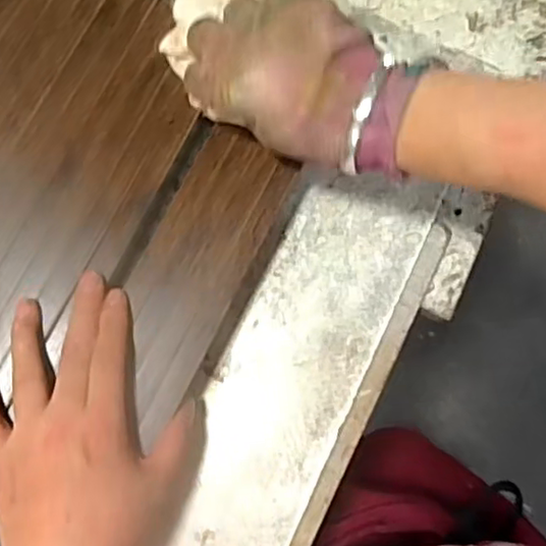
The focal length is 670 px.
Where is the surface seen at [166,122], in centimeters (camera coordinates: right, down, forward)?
(-6.8, -9.6, 41.4)

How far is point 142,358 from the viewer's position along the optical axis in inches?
15.21

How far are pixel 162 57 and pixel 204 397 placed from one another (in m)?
0.22

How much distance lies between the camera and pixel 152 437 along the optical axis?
0.38 meters

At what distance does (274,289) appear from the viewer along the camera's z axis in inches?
17.59

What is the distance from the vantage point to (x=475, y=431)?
1350 mm

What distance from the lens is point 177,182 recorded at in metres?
0.41

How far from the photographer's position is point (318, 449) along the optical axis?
1.415ft

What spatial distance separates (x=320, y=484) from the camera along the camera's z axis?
42.9 centimetres

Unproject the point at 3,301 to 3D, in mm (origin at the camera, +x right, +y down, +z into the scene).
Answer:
(-160, 16, 385)

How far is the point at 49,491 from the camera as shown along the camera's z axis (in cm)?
33.2

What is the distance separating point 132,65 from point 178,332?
0.17 meters

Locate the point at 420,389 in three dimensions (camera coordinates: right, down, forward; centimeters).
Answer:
(28.2, 22.5, 135.1)

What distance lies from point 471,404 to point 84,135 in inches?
44.70

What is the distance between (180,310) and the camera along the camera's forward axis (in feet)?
1.30

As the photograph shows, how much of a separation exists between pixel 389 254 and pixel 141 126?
7.34 inches

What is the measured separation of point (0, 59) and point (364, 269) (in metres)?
0.28

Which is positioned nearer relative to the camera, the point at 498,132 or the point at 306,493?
the point at 498,132

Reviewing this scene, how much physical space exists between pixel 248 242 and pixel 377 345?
0.374 feet
